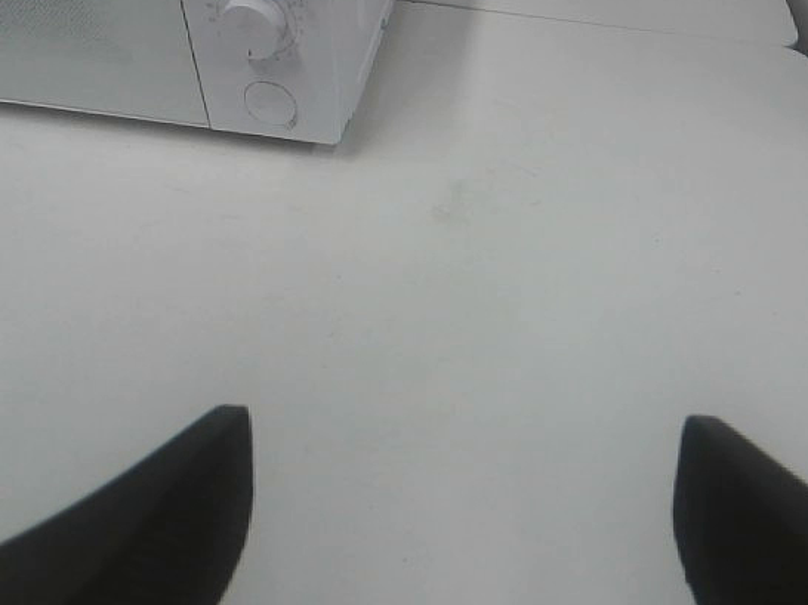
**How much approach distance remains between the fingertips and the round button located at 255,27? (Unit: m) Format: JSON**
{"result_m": 0.363}

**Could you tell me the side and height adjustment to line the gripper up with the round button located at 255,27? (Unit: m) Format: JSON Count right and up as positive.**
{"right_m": -0.122, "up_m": 0.050}

